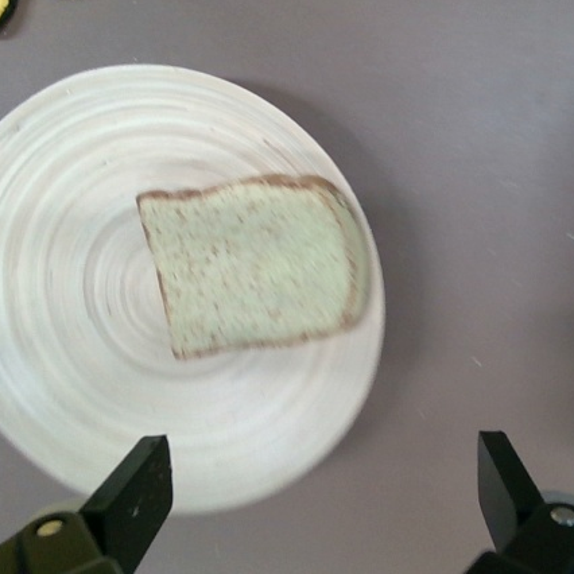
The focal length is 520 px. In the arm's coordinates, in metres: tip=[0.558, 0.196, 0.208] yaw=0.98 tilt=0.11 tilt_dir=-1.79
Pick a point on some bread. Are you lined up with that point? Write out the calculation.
Bread: at (262, 258)
Spot straight below the gripper: (365, 307)
Error right in the picture ≈ -0.066 m
Error up in the picture ≈ 0.030 m
Picture right, in the arm's axes = (cos(yaw), sin(yaw)) = (cos(0.98), sin(0.98)) = (0.557, 0.830)
Picture up, in the arm's axes = (-sin(yaw), cos(yaw)) = (-0.830, 0.557)
Move = error right × picture right + error up × picture up = -0.066 × (0.557, 0.830) + 0.030 × (-0.830, 0.557) = (-0.062, -0.038) m
Target = tip + move = (0.558, 0.196) + (-0.062, -0.038) = (0.496, 0.158) m
Length of the move = √((-0.062)² + (-0.038)²) = 0.073 m
Lined up (within 0.02 m)? 0.073 ≥ 0.02, so no
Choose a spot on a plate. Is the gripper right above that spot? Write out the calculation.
Plate: at (51, 310)
Spot straight below the gripper: (365, 307)
Error right in the picture ≈ -0.230 m
Error up in the picture ≈ -0.012 m
Picture right, in the arm's axes = (cos(yaw), sin(yaw)) = (cos(0.98), sin(0.98)) = (0.557, 0.830)
Picture up, in the arm's axes = (-sin(yaw), cos(yaw)) = (-0.830, 0.557)
Move = error right × picture right + error up × picture up = -0.230 × (0.557, 0.830) + (-0.012) × (-0.830, 0.557) = (-0.118, -0.198) m
Target = tip + move = (0.558, 0.196) + (-0.118, -0.198) = (0.440, -0.002) m
Length of the move = √((-0.118)² + (-0.198)²) = 0.230 m
Lined up (within 0.02 m)? 0.230 ≥ 0.02, so no
